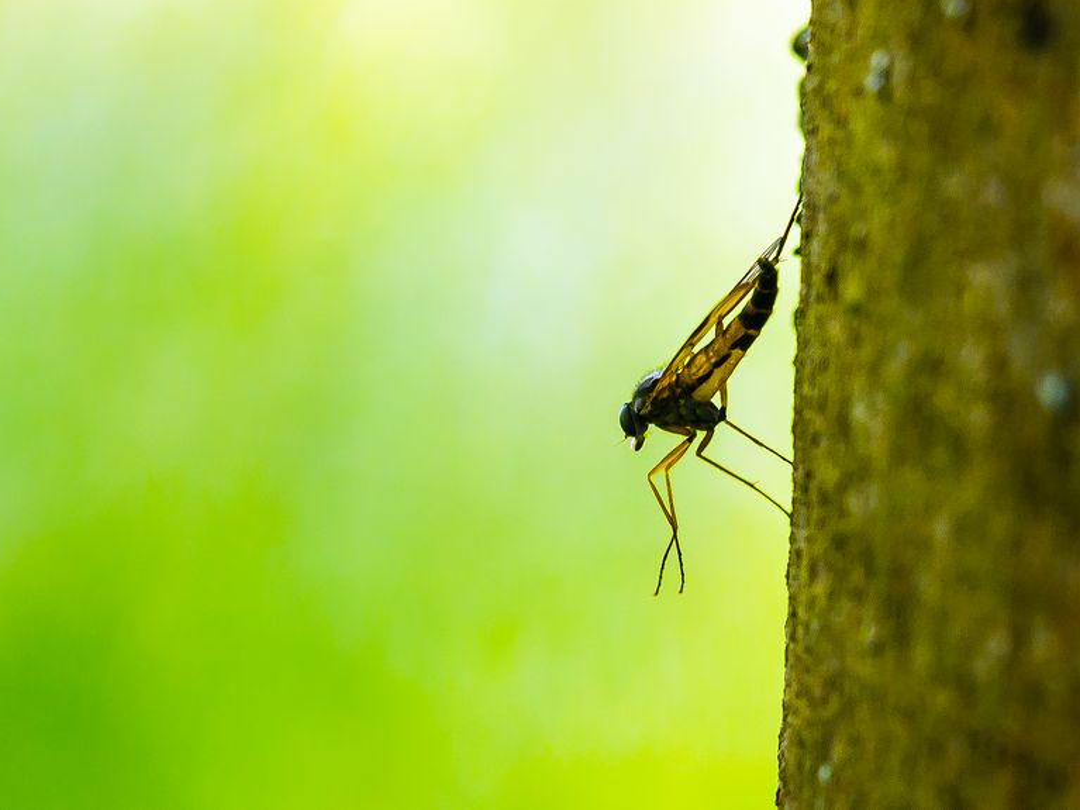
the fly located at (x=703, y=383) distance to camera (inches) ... 4
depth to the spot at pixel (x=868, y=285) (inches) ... 3
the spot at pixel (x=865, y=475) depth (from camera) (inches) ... 3
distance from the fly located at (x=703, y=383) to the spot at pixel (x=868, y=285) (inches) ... 2
